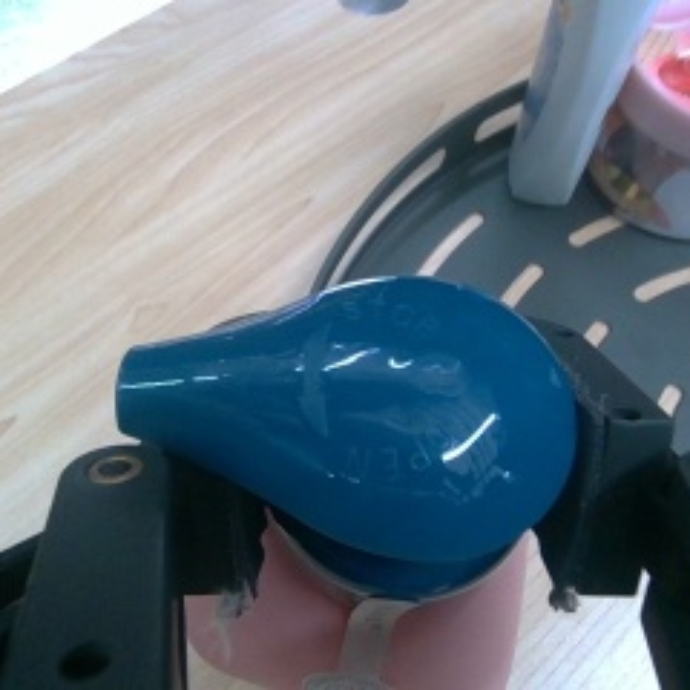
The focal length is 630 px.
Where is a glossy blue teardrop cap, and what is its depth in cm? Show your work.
Position in the image: (375, 403)
Endpoints: (227, 326), (559, 492)
Apparent span = sqrt((559 - 227)^2 + (492 - 326)^2) = 371 px
True span ≈ 4.7 cm
Distance from the camera = focal length * true span / apparent span = 630 * 4.7 / 371 = 8.0 cm
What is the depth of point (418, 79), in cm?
36.1
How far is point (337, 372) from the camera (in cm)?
7.5
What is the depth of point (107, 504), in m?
0.068
